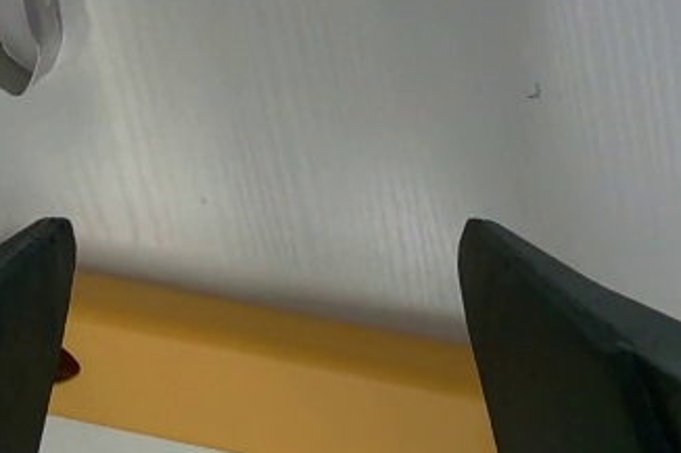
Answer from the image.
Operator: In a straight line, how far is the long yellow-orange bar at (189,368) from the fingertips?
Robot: Around 14.7 cm.
